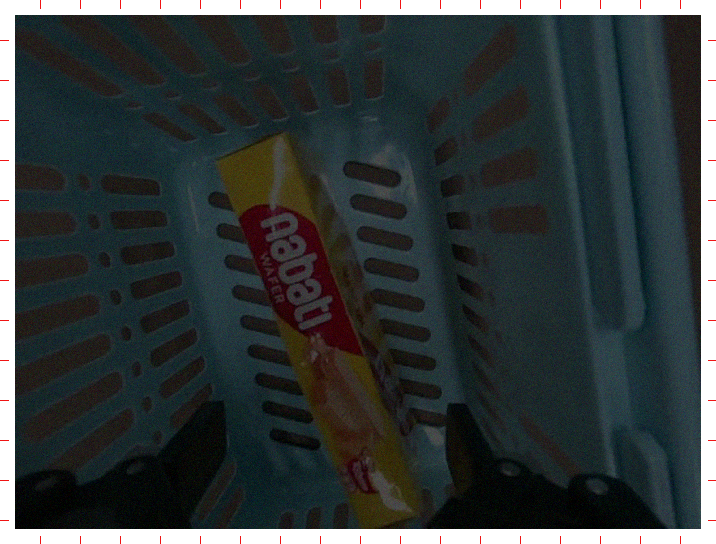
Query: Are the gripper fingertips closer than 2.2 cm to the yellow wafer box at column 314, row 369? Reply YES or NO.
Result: NO
